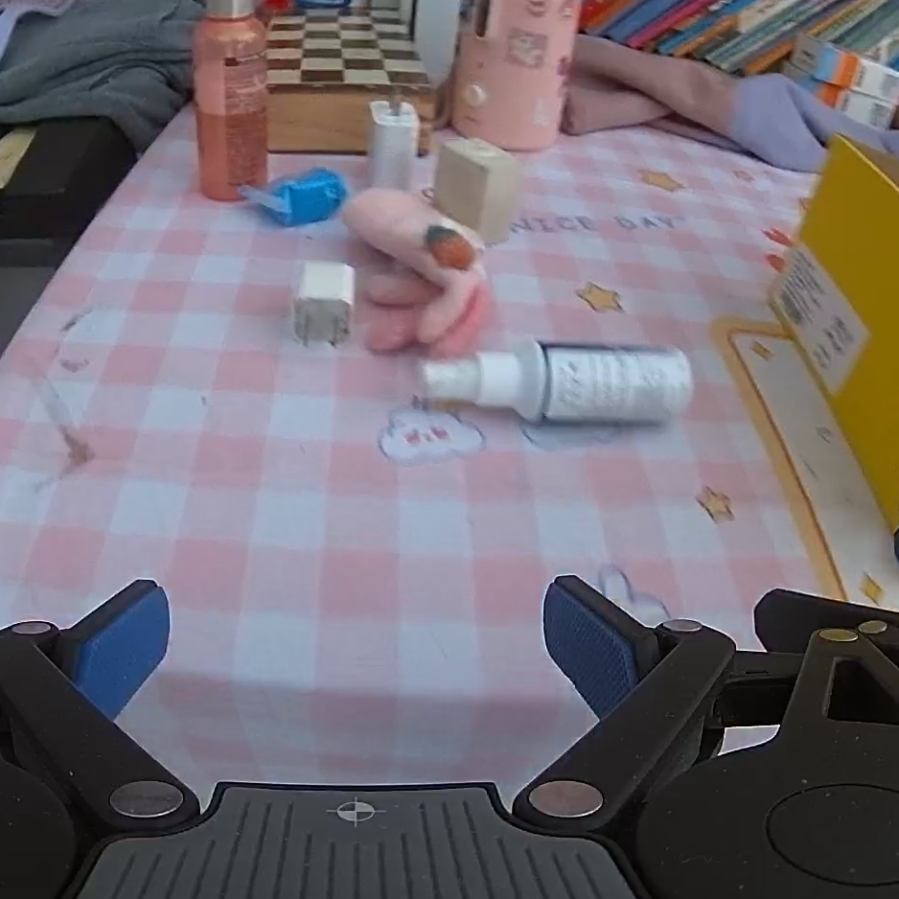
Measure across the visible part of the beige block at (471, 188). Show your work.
Actual size ~ 4.9 cm
Edges: (434, 181), (518, 198)
Size in pixels = sqrt((518 - 434)**2 + (198 - 181)**2) = 86 px
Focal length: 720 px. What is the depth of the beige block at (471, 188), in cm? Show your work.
Distance from the camera = focal length * actual size / size in pixels = 720 * 4.9 / 86 = 41.0 cm
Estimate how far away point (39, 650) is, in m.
0.094
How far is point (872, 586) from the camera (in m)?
0.243
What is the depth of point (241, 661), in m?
0.215
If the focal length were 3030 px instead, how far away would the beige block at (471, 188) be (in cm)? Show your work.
Distance from the camera = focal length * actual size / size in pixels = 3030 * 4.9 / 86 = 172.6 cm
